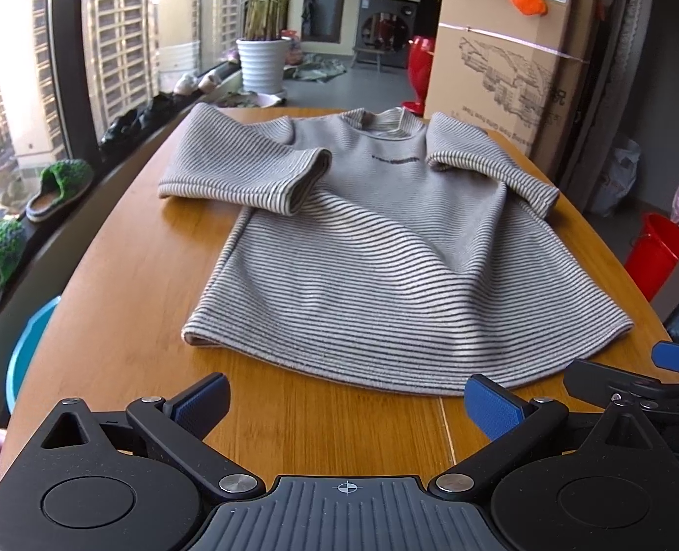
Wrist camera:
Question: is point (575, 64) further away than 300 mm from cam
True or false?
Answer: True.

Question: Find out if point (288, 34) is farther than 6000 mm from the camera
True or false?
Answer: False.

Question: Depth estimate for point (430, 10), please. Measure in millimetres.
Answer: 3064

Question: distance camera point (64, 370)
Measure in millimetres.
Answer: 180

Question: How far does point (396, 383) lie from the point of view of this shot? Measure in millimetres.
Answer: 195

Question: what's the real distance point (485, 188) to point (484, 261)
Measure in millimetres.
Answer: 158

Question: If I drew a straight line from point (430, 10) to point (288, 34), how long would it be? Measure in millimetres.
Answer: 1534

